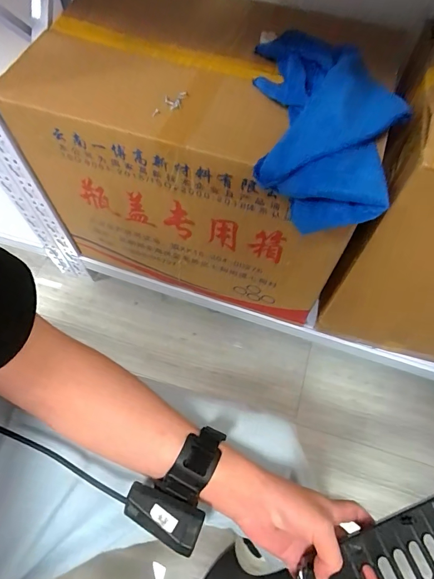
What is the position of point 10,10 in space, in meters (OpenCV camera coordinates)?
(-0.370, -0.500, 0.678)

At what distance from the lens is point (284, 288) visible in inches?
29.77

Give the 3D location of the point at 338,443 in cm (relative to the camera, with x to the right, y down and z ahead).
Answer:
(29.1, 37.1, 90.7)

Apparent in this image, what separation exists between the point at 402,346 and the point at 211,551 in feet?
1.925

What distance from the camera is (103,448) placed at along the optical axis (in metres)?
0.350

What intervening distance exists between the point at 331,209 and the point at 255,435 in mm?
283

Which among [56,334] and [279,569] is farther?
[279,569]

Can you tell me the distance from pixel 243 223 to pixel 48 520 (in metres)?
0.459

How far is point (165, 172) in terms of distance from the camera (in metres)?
0.575

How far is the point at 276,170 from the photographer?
1.595ft

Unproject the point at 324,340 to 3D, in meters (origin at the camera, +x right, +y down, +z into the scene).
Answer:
(0.256, 0.122, 0.901)

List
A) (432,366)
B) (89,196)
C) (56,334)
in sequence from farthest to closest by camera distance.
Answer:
1. (432,366)
2. (89,196)
3. (56,334)

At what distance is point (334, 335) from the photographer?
855 mm

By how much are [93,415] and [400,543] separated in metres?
0.323

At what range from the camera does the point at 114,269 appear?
95.8 cm

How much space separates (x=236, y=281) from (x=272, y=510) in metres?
0.510

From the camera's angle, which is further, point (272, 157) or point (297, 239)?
point (297, 239)

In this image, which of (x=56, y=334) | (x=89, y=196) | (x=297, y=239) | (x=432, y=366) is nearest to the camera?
(x=56, y=334)

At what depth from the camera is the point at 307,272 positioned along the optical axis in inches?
26.90

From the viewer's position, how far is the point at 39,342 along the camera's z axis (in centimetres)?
32.3

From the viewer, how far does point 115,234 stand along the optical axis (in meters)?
0.790

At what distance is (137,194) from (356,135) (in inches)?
14.06

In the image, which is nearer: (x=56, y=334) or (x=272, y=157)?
(x=56, y=334)
